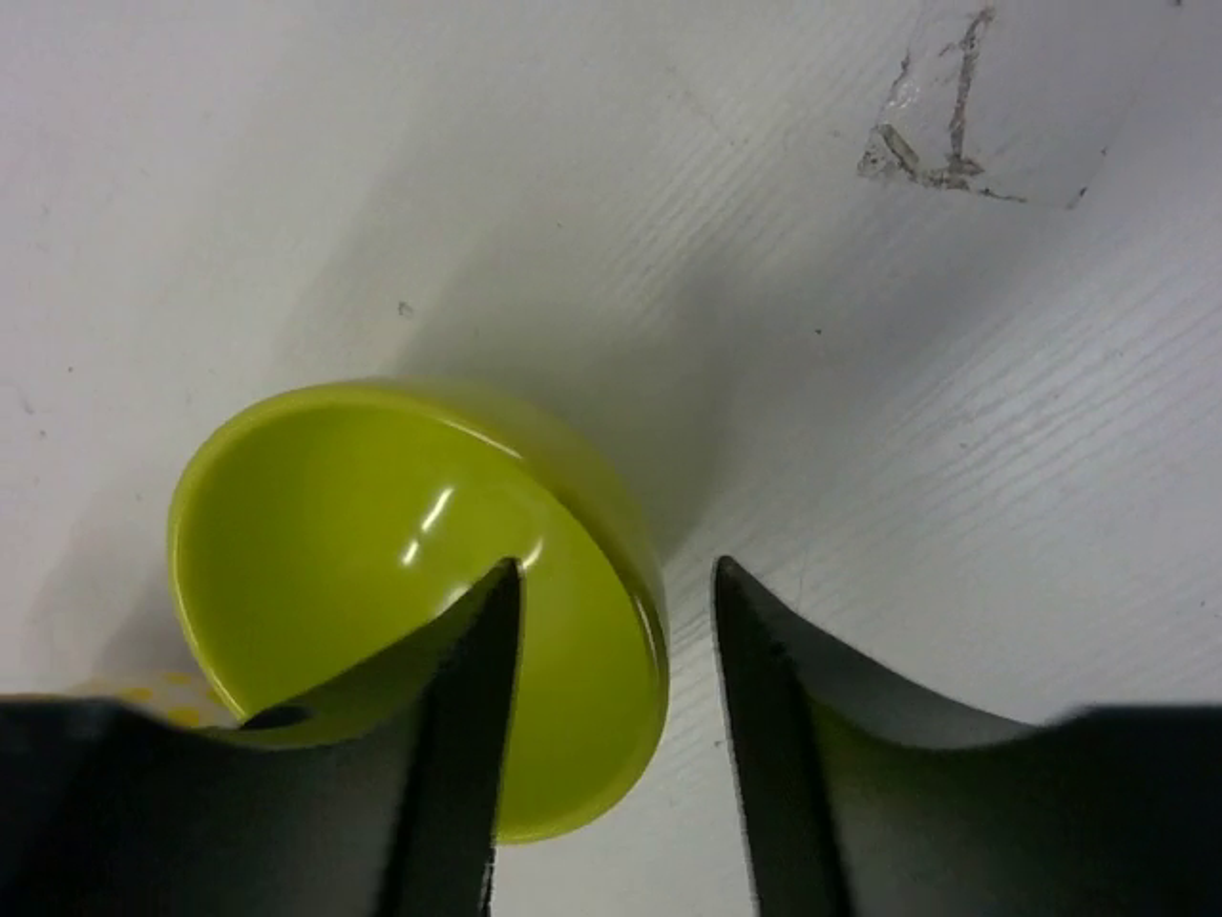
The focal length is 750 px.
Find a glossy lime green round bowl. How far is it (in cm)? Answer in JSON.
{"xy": [340, 511], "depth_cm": 18.0}
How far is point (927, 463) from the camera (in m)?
0.173
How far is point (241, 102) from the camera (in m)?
0.184
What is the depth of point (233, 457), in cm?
15.0
